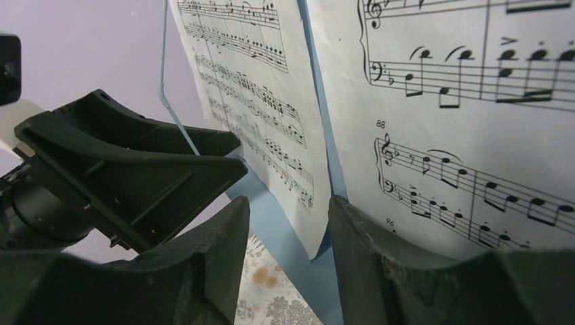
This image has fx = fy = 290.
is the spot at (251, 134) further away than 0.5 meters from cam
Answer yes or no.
No

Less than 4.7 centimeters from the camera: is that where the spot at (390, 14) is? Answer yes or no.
No

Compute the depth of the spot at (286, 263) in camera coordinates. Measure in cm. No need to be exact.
17 centimeters

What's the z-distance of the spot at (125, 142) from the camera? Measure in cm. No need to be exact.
24 centimeters

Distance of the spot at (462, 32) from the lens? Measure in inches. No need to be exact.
2 inches

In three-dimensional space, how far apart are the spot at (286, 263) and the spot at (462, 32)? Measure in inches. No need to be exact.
6 inches

